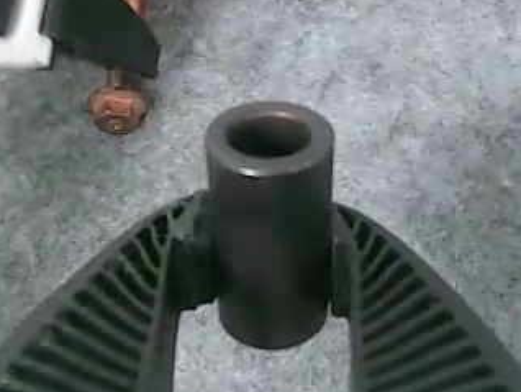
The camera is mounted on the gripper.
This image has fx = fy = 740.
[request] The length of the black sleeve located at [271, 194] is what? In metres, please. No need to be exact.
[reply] around 0.04 m
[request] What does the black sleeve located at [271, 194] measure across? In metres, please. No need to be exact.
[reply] around 0.02 m
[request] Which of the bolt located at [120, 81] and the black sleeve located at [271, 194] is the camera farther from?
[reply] the bolt
